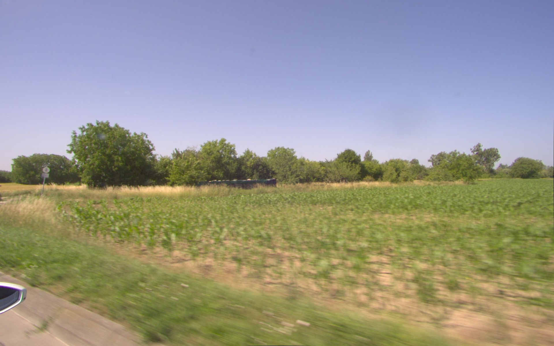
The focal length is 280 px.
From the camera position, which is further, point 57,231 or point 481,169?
point 481,169

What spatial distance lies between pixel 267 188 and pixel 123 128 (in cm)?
2552

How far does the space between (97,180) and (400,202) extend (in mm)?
41968

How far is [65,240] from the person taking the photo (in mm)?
5936

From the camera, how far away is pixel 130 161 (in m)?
45.5

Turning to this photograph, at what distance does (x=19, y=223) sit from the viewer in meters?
9.14

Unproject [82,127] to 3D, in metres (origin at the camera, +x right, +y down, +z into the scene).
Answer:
(-29.37, -7.36, 42.72)

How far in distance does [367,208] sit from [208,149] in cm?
4136

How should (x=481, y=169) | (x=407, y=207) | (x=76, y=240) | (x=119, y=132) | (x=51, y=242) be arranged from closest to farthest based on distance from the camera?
(x=51, y=242) → (x=76, y=240) → (x=407, y=207) → (x=119, y=132) → (x=481, y=169)

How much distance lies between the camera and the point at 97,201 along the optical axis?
21397mm

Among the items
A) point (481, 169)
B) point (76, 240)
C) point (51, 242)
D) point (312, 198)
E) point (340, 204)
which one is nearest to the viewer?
point (51, 242)

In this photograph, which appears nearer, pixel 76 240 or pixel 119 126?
pixel 76 240

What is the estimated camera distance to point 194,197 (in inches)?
949

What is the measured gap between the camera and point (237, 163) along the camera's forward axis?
55.1 metres

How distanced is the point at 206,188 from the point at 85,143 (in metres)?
23.6

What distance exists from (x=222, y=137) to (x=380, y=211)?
45198 millimetres

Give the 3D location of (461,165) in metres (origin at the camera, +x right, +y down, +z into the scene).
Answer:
(47.92, -3.32, 73.75)

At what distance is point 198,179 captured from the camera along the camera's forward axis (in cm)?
3258

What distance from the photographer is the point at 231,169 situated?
54.1 metres

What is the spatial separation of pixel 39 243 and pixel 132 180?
42.8m

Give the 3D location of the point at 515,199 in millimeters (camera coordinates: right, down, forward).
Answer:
(18678, 1582, 22218)

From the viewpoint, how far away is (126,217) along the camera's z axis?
10.6 metres

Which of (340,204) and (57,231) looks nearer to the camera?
(57,231)
